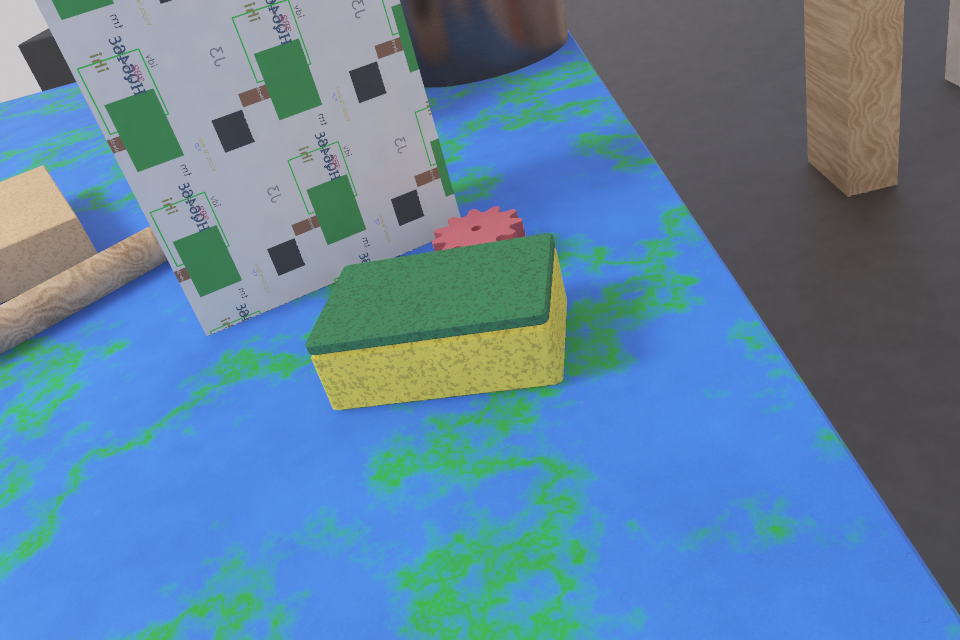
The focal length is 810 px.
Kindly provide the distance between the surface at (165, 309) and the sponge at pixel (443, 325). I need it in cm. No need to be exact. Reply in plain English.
Roughly 23 centimeters in a straight line.

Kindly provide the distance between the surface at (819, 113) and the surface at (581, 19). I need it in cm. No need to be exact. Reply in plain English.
Roughly 214 centimeters in a straight line.

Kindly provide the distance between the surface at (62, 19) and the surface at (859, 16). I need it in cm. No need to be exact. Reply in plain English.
Roughly 169 centimeters in a straight line.

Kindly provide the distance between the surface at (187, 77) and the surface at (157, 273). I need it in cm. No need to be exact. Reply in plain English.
Roughly 18 centimeters in a straight line.

